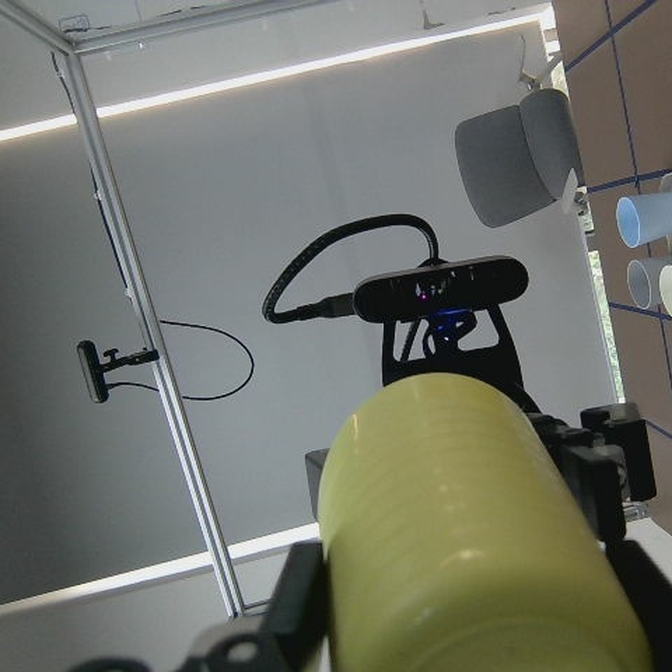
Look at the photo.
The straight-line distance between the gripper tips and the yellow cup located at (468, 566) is 2.0 inches.
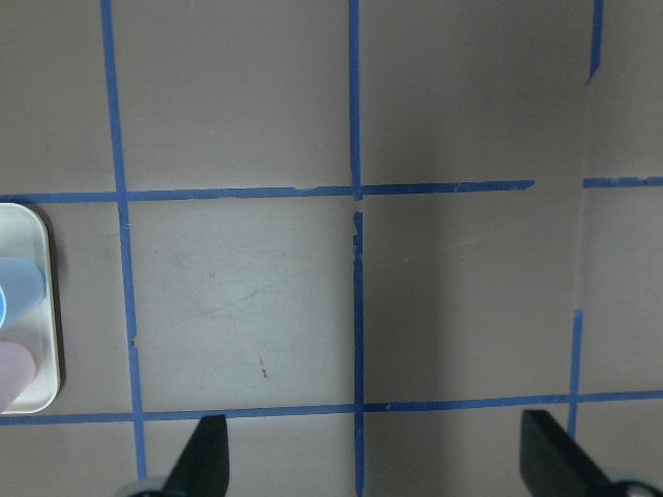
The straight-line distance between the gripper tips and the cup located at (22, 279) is 17.0 inches.
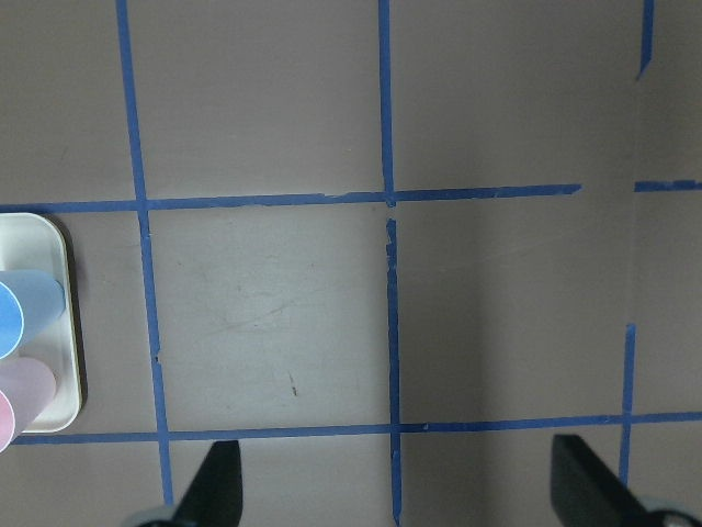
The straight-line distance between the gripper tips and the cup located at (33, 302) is 16.9 inches.
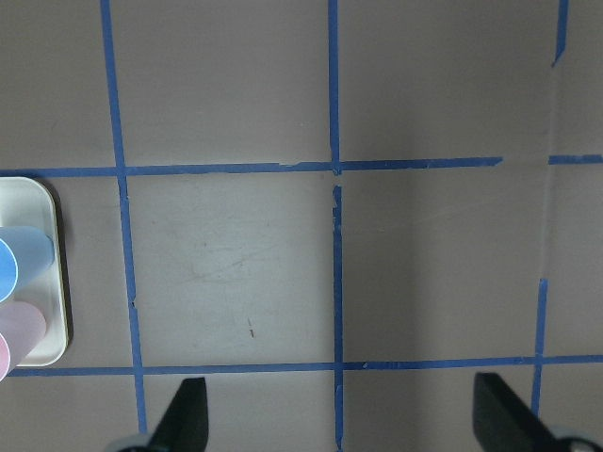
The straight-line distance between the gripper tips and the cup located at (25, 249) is 16.9 inches.
